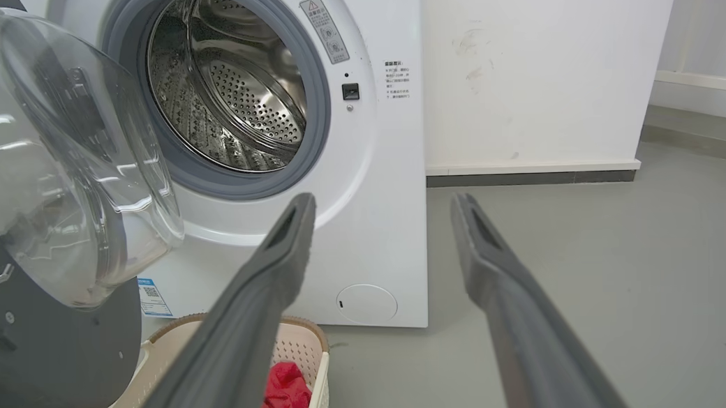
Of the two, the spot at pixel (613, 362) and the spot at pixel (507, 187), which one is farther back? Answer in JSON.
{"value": "spot at pixel (507, 187)"}

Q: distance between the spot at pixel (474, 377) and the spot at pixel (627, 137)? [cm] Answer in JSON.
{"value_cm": 87.3}

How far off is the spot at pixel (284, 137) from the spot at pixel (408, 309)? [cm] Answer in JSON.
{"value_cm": 54.2}

